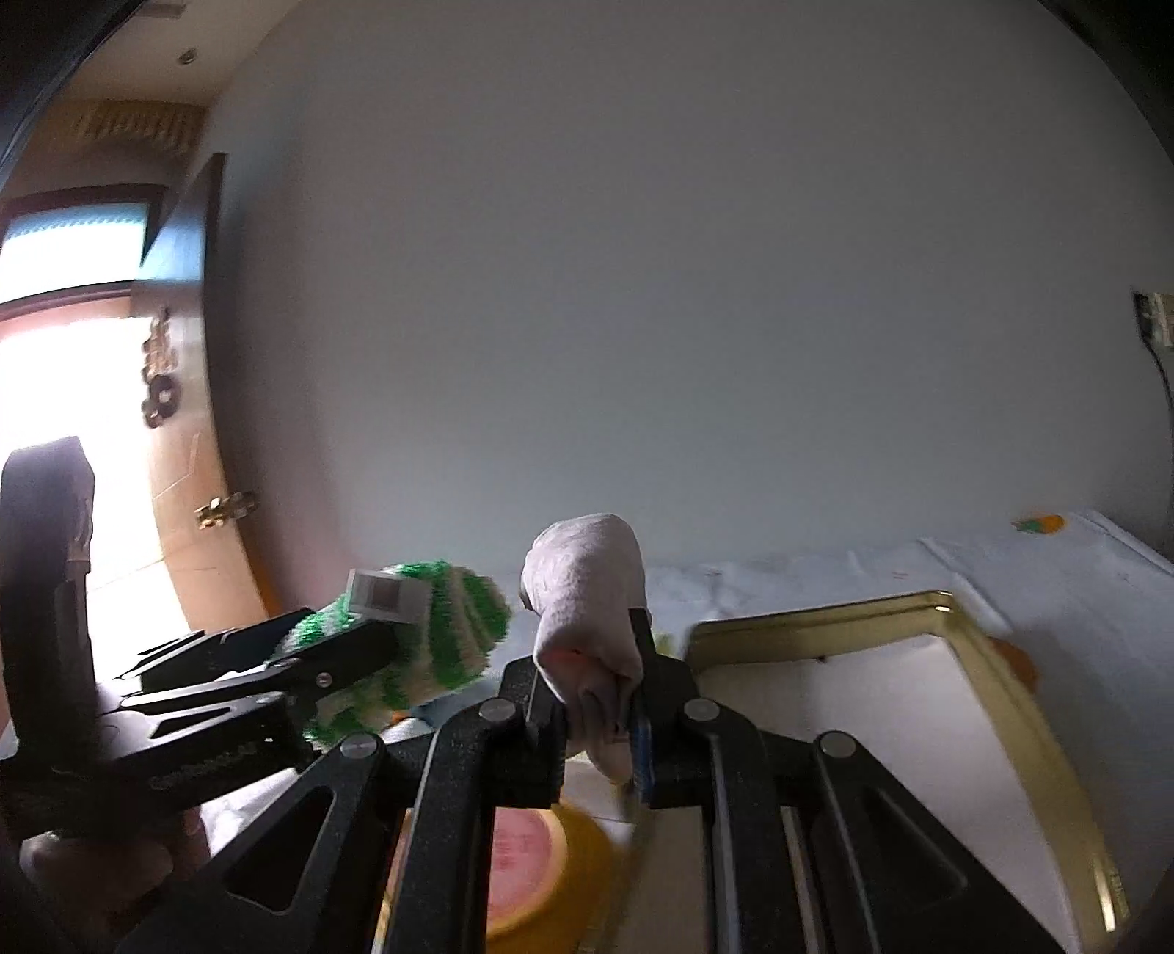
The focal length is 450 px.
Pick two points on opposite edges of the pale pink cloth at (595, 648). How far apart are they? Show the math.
Real span ~ 2.2 cm
Edge pixels: (533, 654), (636, 645)
Span in pixels = sqrt((636 - 533)**2 + (654 - 645)**2) = 103 px
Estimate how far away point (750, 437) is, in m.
0.50
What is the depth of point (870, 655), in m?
0.27
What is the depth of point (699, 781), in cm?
6.5
